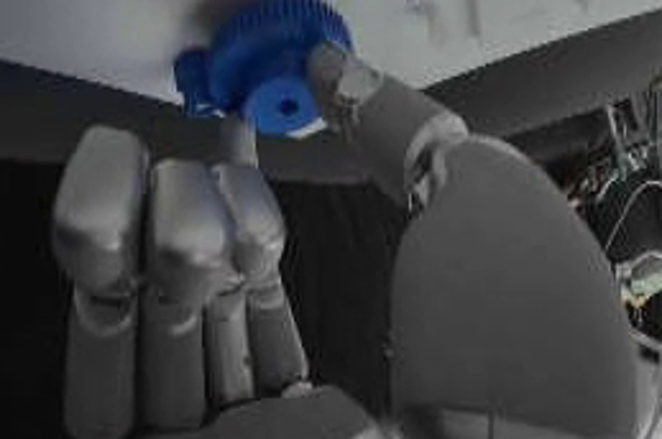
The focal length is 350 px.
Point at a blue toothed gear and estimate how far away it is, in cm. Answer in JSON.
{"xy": [251, 67], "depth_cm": 12.3}
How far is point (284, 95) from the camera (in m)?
0.13
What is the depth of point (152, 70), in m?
0.15
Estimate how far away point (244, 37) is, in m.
0.11
